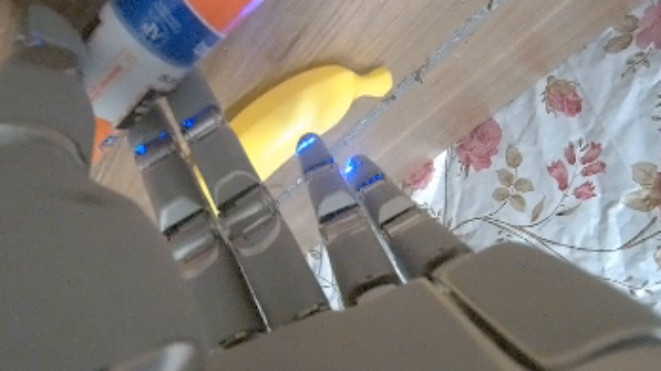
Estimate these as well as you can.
- Need to know the nearer one: the banana at 302,103 or the spot at 542,114.
- the banana at 302,103
- Could you estimate how far the spot at 402,27 is from the camera?
- roughly 24.5 cm
- Depth reading at the spot at 273,80?
- roughly 22.1 cm
- please estimate depth for the spot at 343,2
- roughly 19.9 cm
- Measured from the camera, is the spot at 205,65 farther than the spot at 428,152?
- nope
- camera to the spot at 624,23 distance pls
- roughly 46.1 cm
- Tell me how far it is between the spot at 624,23 and the banana at 302,103.
- roughly 40.7 cm
